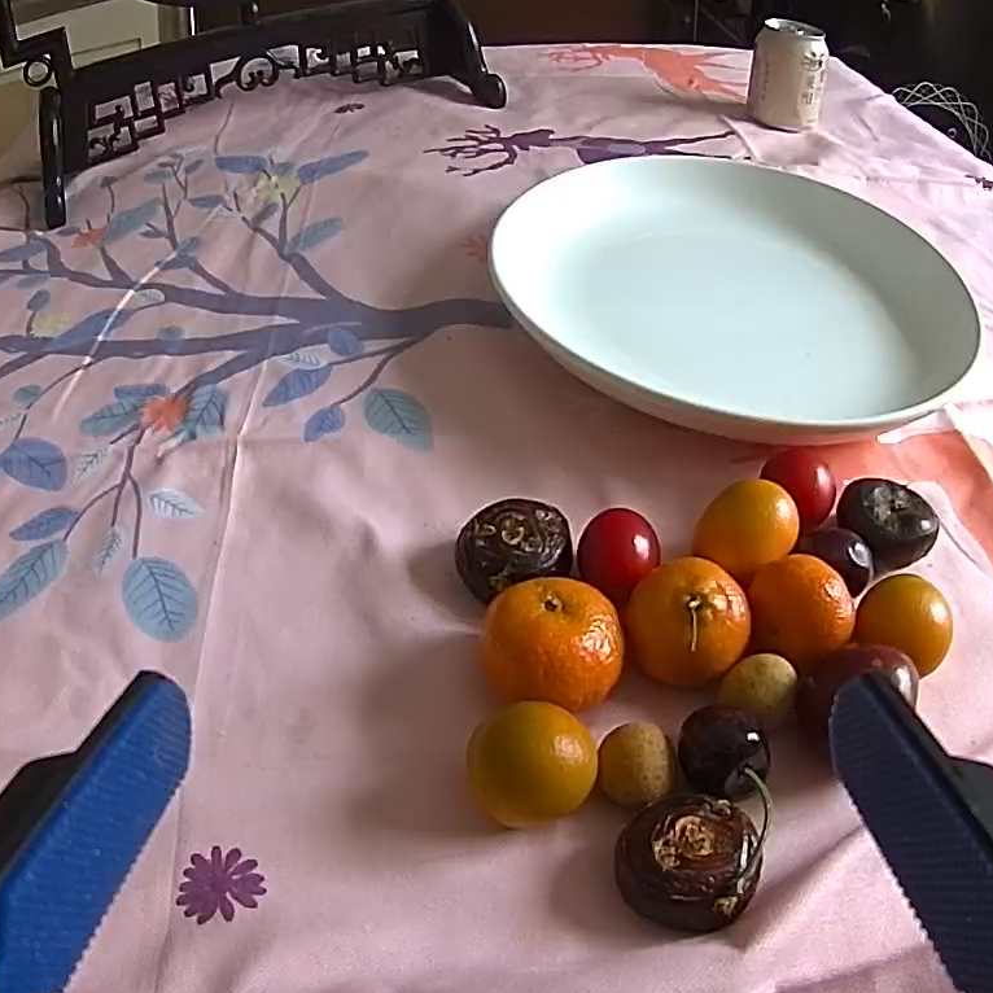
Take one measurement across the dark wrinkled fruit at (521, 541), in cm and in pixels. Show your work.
True size ≈ 4.1 cm
Opposite edges: (455, 565), (568, 525)
Size in pixels = √((568 - 455)² + (565 - 525)²) = 120 px
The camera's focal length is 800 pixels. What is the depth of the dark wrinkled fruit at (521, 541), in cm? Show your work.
Distance from the camera = focal length × true size / size in pixels = 800 × 4.1 / 120 = 27.3 cm
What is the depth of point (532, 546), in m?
0.267
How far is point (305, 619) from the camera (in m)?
0.266
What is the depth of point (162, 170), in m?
0.545
